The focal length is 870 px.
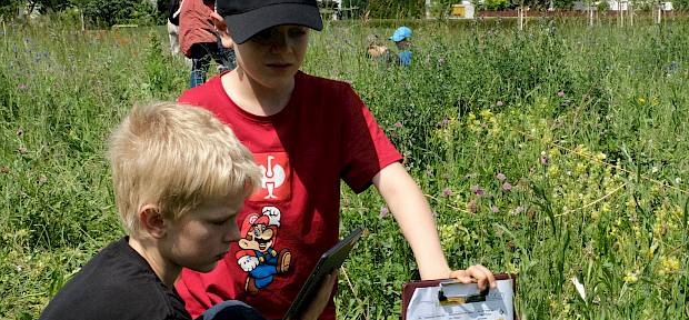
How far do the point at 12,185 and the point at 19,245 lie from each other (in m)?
0.47

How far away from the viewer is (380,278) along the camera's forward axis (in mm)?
2815

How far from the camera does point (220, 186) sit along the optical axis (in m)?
1.57

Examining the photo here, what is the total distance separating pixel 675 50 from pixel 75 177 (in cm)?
477

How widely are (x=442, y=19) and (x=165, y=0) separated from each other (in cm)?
5337

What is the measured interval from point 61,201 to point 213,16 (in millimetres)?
2090

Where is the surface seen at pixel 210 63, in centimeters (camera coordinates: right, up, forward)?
(-91, 65, 590)

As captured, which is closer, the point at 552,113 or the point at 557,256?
the point at 557,256

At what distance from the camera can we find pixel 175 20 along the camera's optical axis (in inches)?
288

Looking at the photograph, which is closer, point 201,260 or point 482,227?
point 201,260

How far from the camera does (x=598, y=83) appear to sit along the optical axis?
551 centimetres

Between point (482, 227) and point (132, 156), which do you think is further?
point (482, 227)

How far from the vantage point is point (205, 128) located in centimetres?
161

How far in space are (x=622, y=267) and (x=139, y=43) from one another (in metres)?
6.64

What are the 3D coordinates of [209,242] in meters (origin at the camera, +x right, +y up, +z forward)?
(-0.25, -0.15, 1.62)

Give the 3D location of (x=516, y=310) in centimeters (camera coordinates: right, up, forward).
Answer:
(38, -33, 190)

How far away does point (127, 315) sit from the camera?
1492mm

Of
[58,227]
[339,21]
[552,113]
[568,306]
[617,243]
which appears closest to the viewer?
[568,306]

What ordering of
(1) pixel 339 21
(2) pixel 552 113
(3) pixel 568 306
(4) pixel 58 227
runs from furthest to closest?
(1) pixel 339 21 > (2) pixel 552 113 > (4) pixel 58 227 > (3) pixel 568 306

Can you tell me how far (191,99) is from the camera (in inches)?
84.2

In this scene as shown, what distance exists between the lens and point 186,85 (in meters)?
6.56

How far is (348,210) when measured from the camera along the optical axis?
10.7ft

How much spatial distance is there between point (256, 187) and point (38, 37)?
6.71 metres
